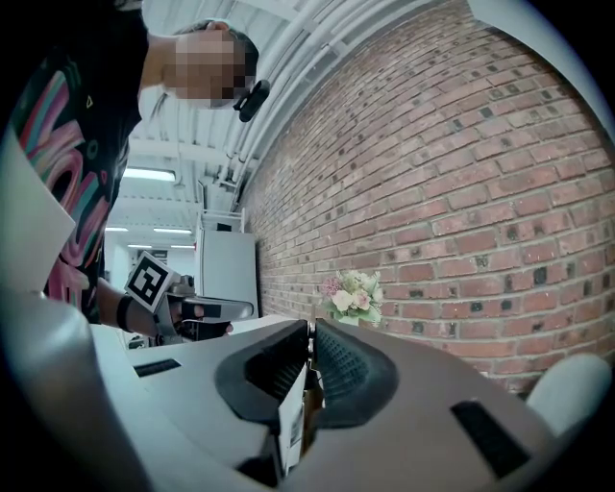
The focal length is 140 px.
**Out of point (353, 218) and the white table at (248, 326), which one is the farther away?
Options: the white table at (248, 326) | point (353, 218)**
the white table at (248, 326)

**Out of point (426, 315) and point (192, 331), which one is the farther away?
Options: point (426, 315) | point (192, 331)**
point (426, 315)

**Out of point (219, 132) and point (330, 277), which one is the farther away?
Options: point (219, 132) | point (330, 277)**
point (219, 132)

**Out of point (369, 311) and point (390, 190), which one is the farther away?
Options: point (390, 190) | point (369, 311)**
point (390, 190)

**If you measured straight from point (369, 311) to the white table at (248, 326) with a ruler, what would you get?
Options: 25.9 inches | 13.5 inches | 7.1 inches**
25.9 inches

